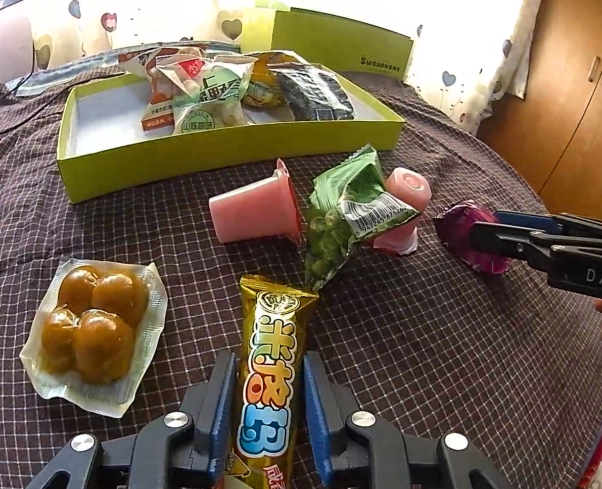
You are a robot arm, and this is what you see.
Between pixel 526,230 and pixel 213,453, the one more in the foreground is pixel 213,453.
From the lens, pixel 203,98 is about 8 inches away.
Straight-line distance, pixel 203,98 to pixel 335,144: 4 inches.
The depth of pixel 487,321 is 7 inches.
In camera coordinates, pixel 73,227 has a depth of 6 inches.
